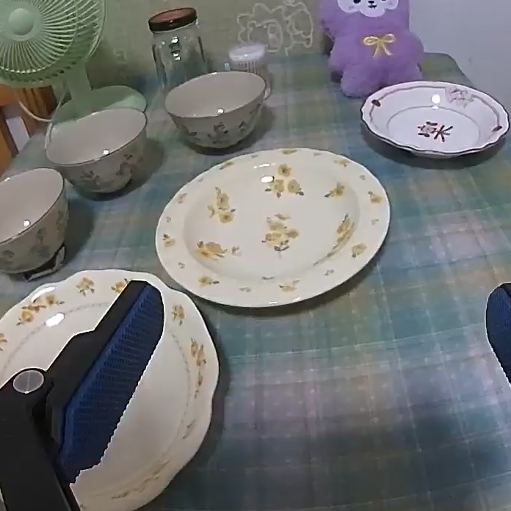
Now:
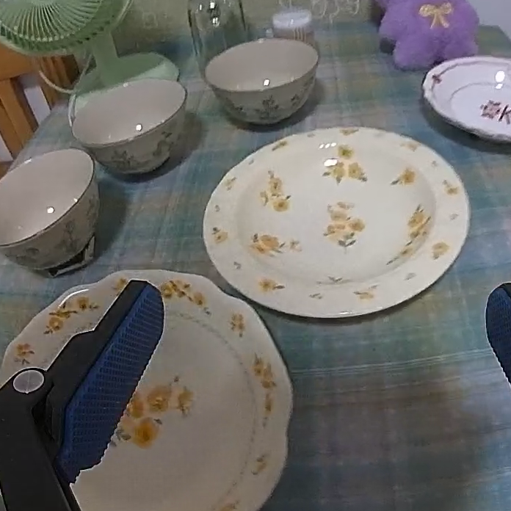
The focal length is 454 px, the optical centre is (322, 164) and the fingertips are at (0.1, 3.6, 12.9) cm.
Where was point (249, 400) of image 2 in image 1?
[185, 377]
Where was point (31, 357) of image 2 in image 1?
[4, 346]
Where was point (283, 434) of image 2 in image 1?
[209, 404]
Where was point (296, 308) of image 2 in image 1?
[226, 299]
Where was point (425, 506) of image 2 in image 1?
[340, 477]
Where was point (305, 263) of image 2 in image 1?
[242, 266]
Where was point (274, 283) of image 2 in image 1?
[211, 279]
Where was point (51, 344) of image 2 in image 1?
[23, 334]
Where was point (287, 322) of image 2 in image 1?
[224, 315]
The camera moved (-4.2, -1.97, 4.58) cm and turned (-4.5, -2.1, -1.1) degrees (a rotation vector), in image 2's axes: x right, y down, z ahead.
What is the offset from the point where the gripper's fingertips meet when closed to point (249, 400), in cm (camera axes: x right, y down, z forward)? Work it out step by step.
In image 1: (185, 377)
Lens distortion: noticeable, but triangulation still works here
Corrected for the turn = (185, 377) rotated by (4.5, 2.1, 1.1) degrees = (204, 331)
Parallax in y = 331 - 400 = -69 px
Pixels from centre = 331 - 164 = 167 px
Depth = (focal length * move down - pixels from centre * move ahead) / parallax = (454 * (-1.97) - 167 * 4.58) / (-69) = (-894.38 - 764.86) / (-69) = -1659.24 / (-69) = 24.0 cm
Right of the camera ~ -4.3 cm
Down from the camera ~ 13.9 cm
From the fingertips = (right, down, depth) - fingertips = (-4.3, 13.9, 24.0) - (0.1, 3.6, 12.9) = (-4.4, 10.3, 11.1) cm
Would the fingertips close on that exact spot? no
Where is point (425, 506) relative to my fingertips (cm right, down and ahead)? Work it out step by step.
In image 1: (340, 477)
Lens distortion: too large to triangulate
Depth ~ 19.8 cm
Right of the camera ~ 5.8 cm
Down from the camera ~ 19.4 cm
From the fingertips = (right, down, depth) - fingertips = (5.8, 19.4, 19.8) - (0.1, 3.6, 12.9) = (5.7, 15.8, 6.9) cm
Would the fingertips close on that exact spot? no
